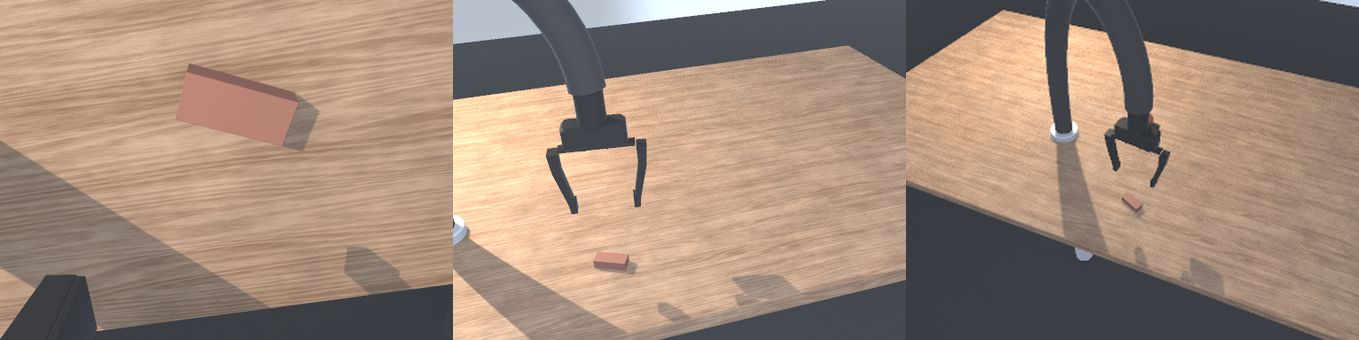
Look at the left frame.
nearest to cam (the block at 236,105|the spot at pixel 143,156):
the block at 236,105
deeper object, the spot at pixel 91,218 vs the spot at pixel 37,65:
the spot at pixel 91,218
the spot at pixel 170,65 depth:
0.202 metres
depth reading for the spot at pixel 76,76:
0.204 metres
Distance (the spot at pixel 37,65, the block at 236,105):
0.101 metres
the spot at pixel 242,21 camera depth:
0.191 metres
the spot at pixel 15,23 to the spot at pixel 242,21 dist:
0.108 metres
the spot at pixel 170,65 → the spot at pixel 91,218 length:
0.109 metres
